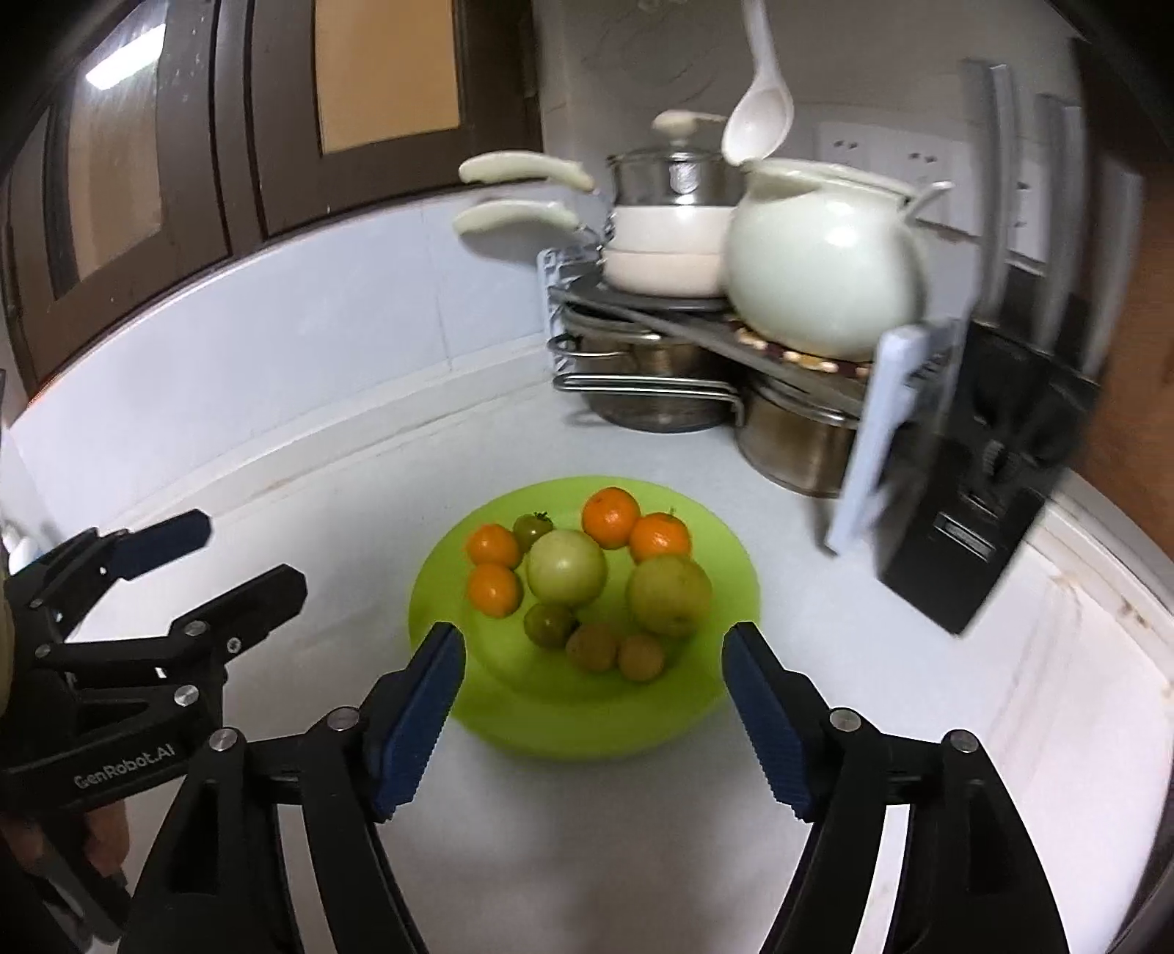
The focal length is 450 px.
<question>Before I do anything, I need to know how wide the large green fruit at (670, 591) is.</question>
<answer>1.8 inches wide.</answer>
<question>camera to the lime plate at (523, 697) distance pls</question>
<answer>Somewhere near 9.0 inches.</answer>
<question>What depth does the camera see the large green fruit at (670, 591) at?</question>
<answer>Estimated at 9.3 inches.</answer>
